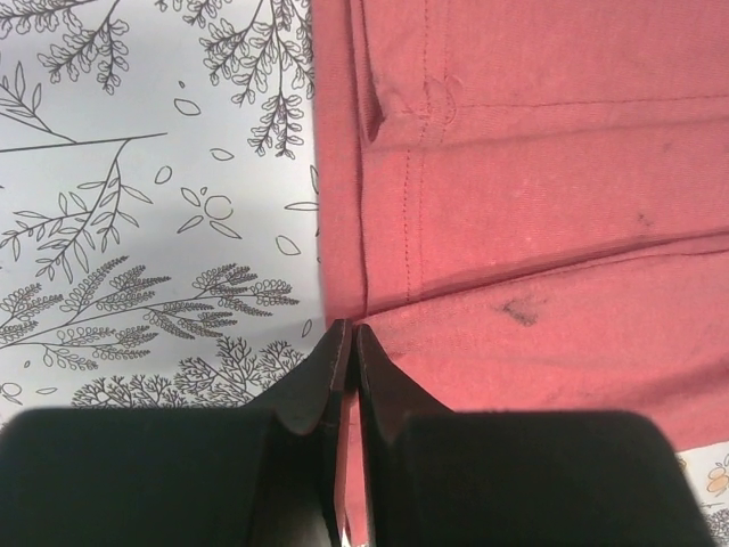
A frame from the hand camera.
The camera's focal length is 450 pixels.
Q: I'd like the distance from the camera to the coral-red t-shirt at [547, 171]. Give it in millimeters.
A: Maybe 150mm.
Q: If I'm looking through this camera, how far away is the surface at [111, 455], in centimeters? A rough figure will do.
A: I'd say 3cm.
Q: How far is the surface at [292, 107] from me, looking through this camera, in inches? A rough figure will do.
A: I'd say 5in.
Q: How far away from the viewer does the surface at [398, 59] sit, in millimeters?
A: Roughly 124mm.
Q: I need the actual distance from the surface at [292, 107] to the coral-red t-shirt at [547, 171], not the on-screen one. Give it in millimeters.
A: I get 87mm.
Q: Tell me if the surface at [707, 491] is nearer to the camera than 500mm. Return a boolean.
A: True
